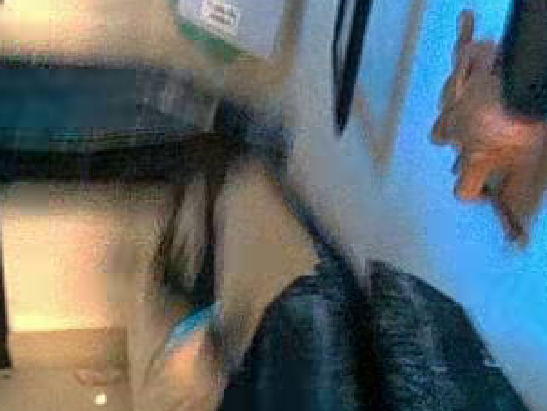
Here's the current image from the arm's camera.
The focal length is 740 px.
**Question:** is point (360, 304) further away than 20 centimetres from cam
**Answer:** no

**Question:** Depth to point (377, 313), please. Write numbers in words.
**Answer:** nine centimetres

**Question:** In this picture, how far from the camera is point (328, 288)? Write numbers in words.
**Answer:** nine centimetres

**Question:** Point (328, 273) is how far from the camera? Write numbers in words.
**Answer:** nine centimetres

